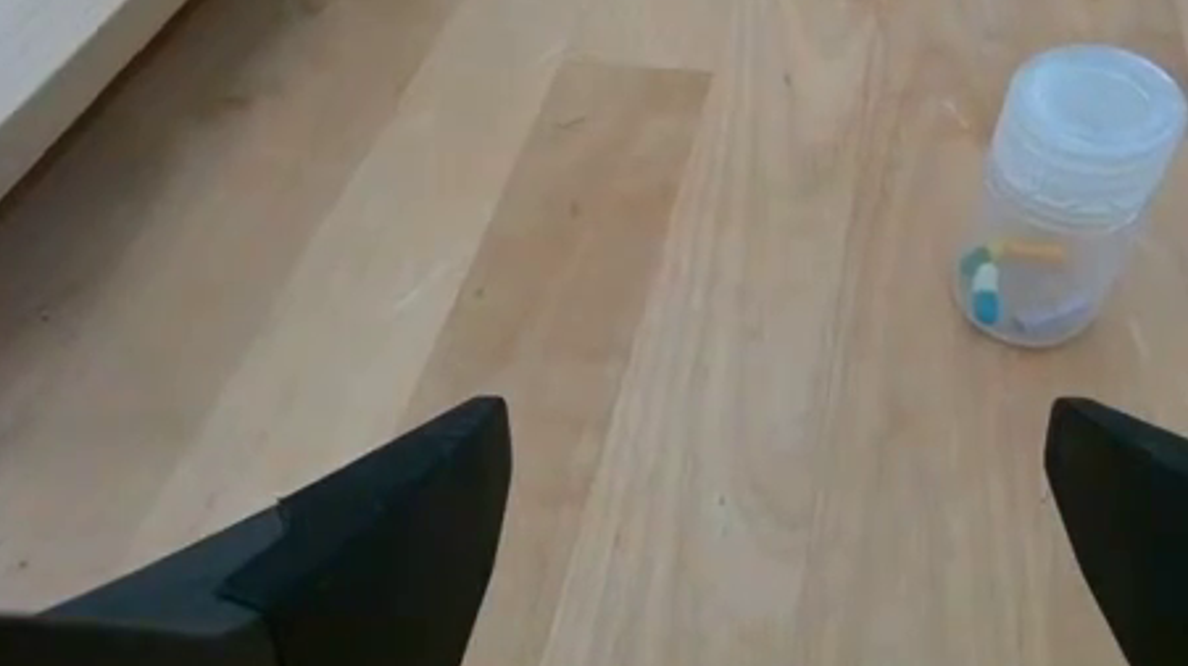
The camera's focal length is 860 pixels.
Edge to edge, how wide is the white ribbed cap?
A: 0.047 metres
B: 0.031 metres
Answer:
B
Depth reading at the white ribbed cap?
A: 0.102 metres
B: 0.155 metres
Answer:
B
